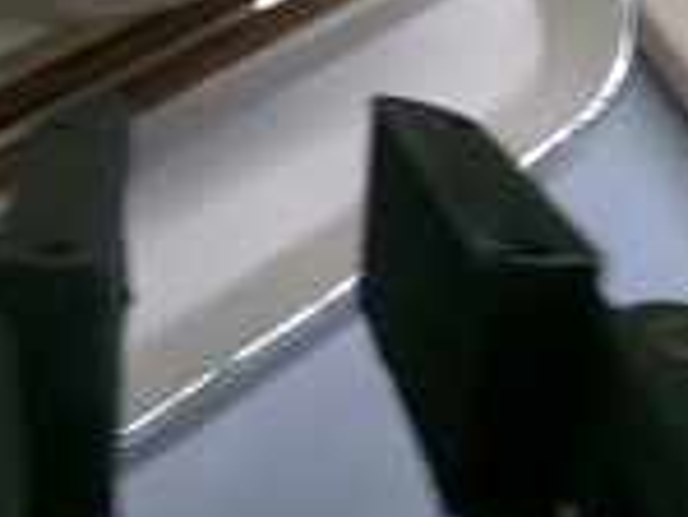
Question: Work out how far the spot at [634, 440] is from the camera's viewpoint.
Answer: About 7.3 cm.

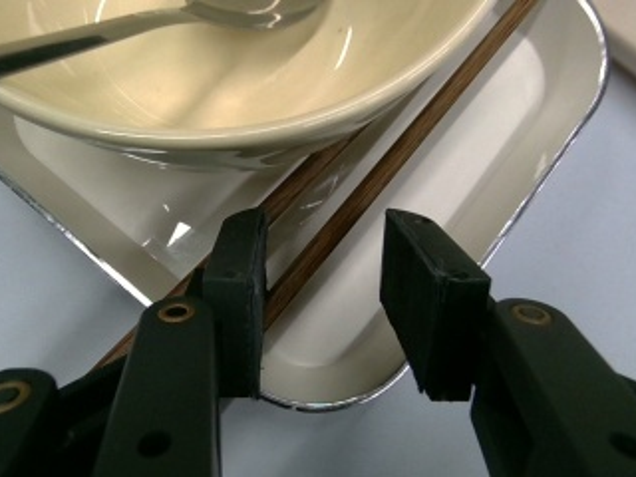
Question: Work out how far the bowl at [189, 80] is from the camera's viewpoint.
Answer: About 12.3 cm.

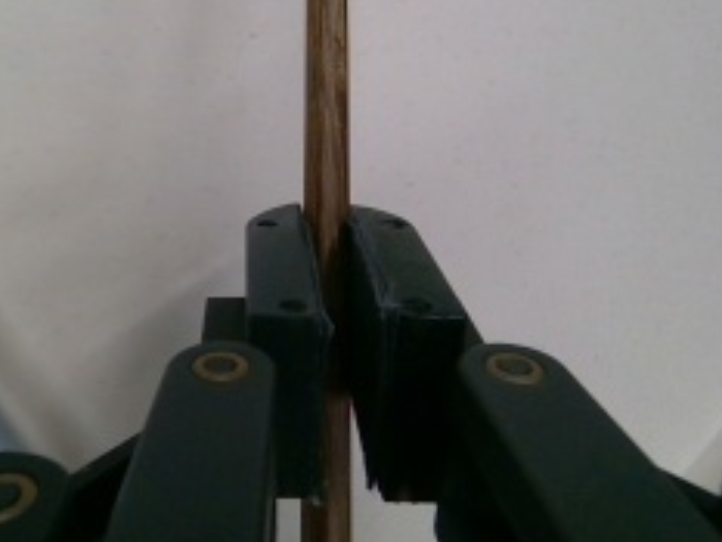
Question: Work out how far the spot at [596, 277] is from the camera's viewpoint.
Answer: About 18.5 cm.

